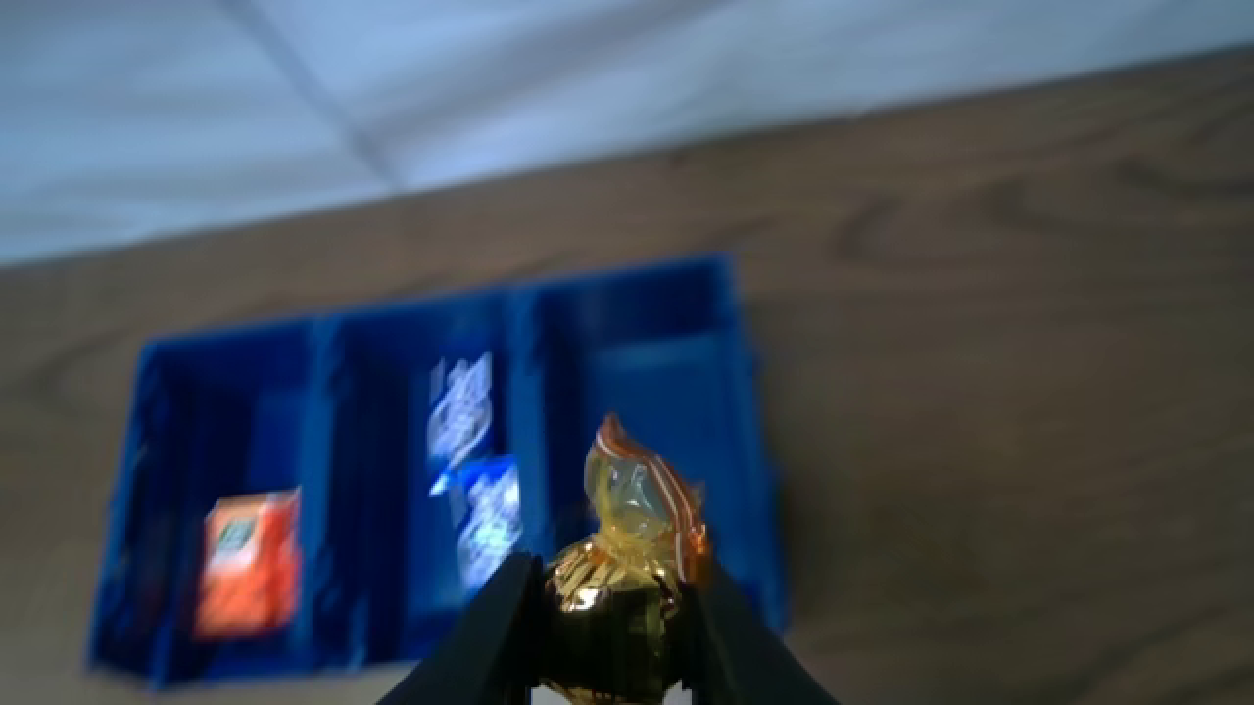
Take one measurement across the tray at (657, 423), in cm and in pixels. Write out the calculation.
Actual size ~ 29.3 cm
Opposite edges: (111, 503), (763, 442)
Apparent size = sqrt((763 - 111)**2 + (503 - 442)**2) = 655 px
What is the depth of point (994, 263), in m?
0.360
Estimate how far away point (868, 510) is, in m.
0.324
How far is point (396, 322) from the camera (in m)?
0.314
